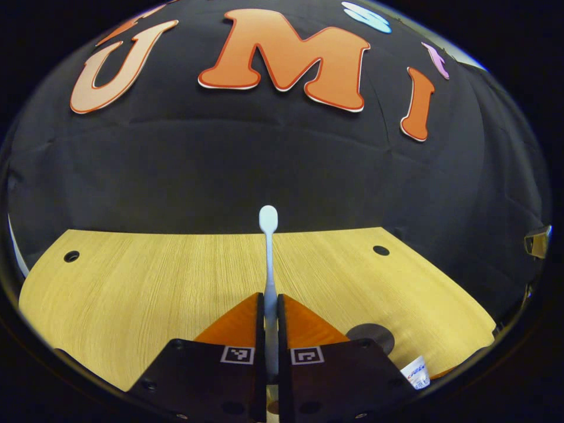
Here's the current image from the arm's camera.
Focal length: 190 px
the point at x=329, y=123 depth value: 15.8 in
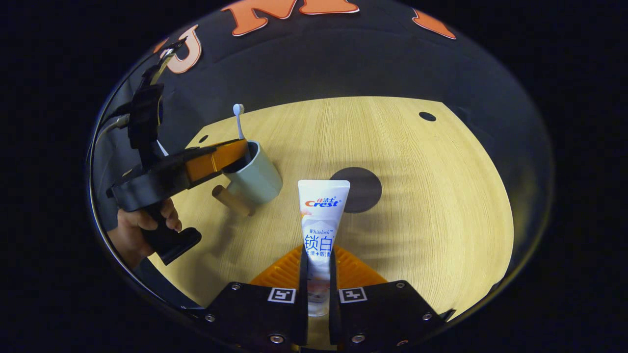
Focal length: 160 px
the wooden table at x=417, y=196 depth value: 8.9 in
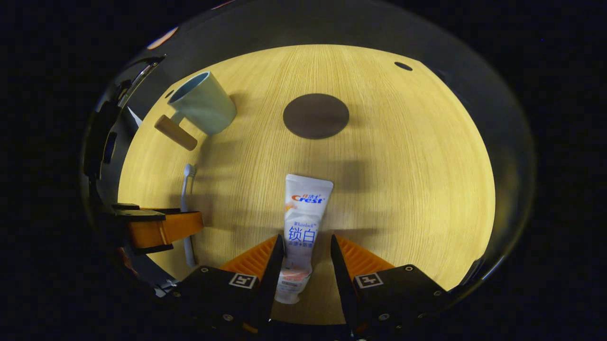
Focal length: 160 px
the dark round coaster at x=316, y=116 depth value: 7.6 in
